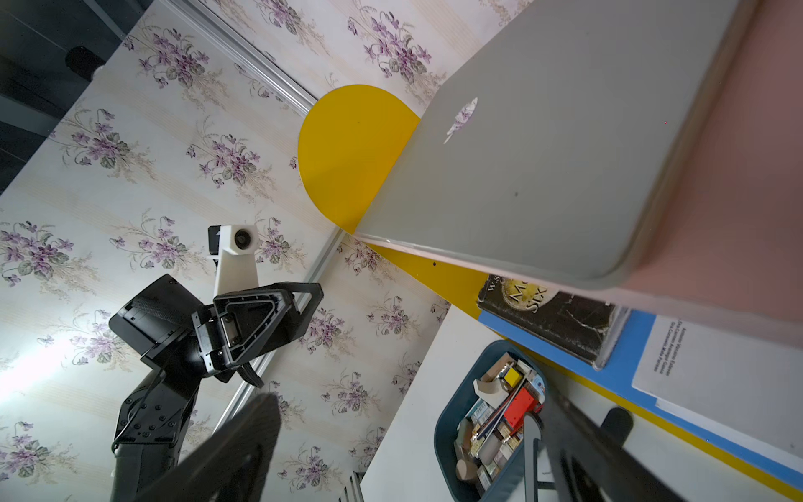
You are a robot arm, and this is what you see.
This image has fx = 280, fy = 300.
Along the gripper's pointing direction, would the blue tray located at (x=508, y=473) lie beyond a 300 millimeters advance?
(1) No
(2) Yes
(1) No

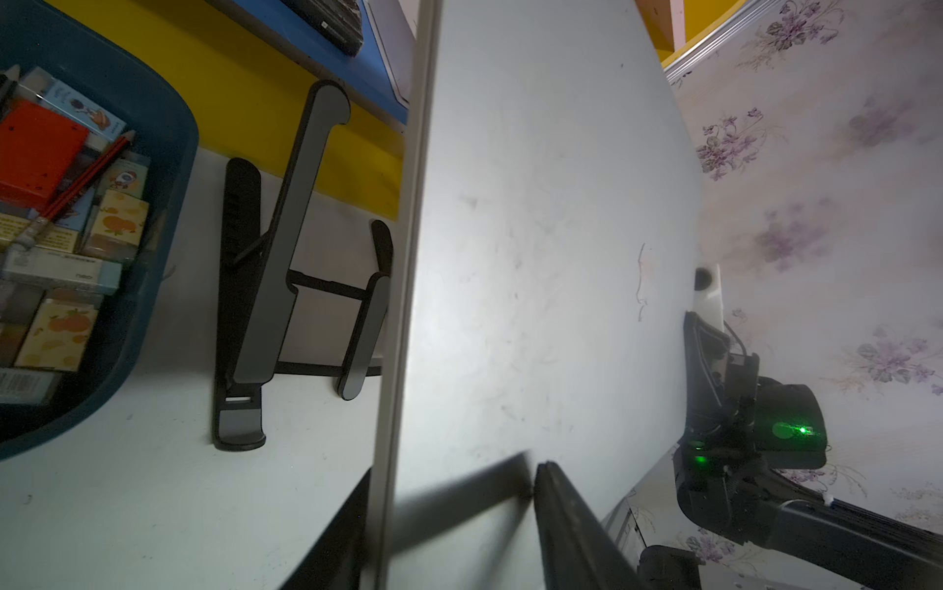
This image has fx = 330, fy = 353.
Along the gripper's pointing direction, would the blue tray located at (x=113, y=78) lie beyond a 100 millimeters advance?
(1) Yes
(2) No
(1) Yes

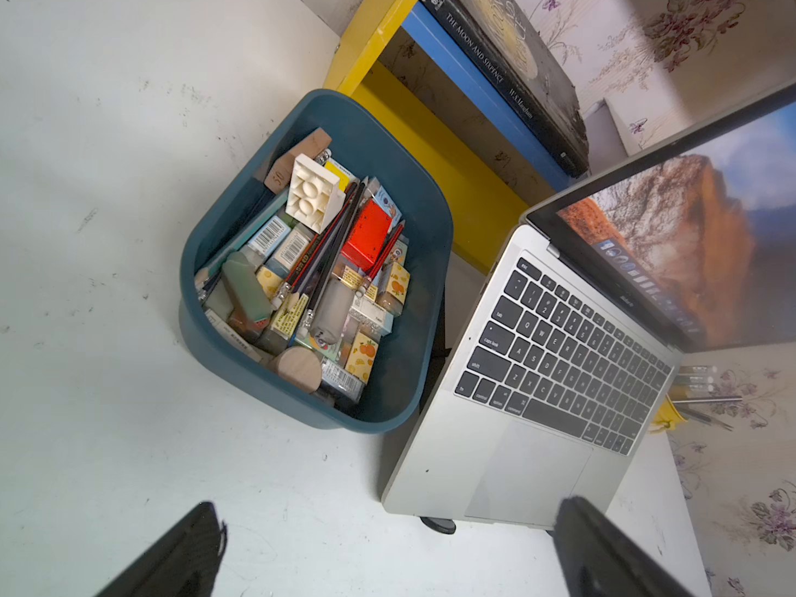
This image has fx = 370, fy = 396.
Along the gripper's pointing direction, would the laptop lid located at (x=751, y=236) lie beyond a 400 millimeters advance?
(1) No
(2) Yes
(1) No

